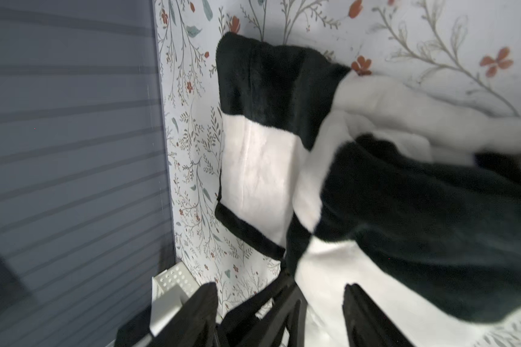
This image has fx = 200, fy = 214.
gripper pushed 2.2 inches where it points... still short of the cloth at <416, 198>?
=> no
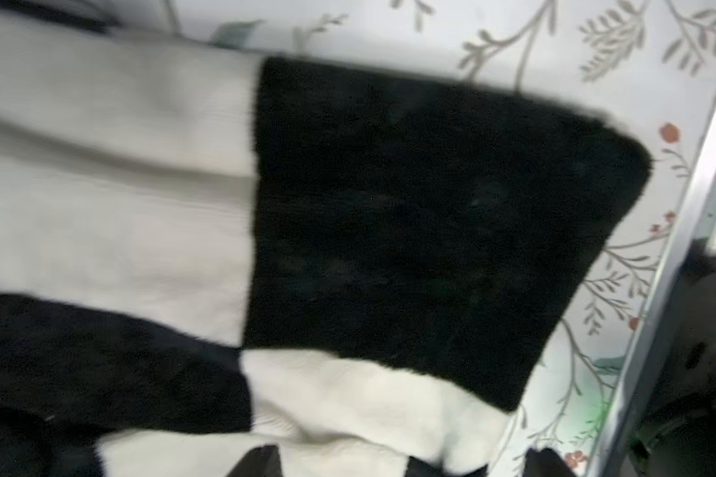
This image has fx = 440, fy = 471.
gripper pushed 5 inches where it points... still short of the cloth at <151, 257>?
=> no
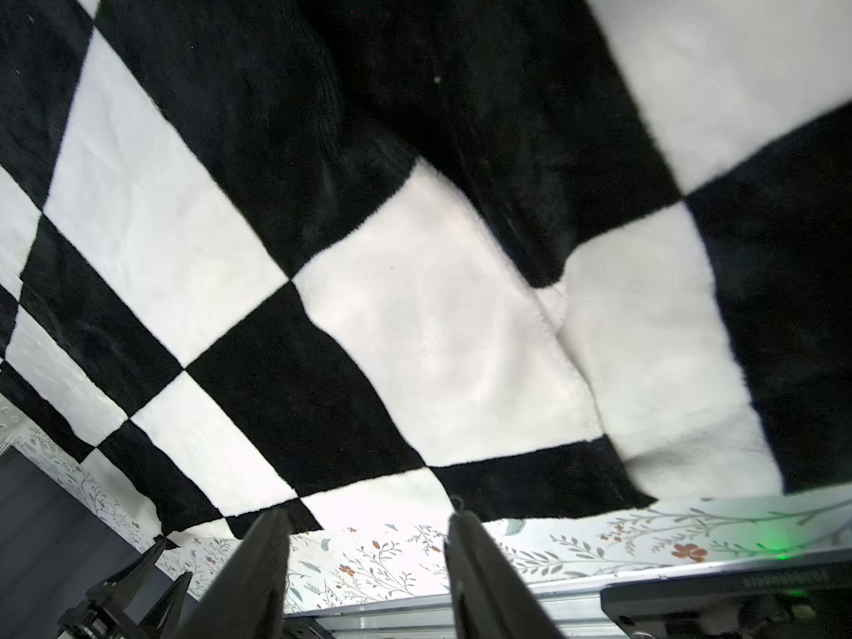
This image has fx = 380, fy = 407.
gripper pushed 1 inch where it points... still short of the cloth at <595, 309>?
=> yes
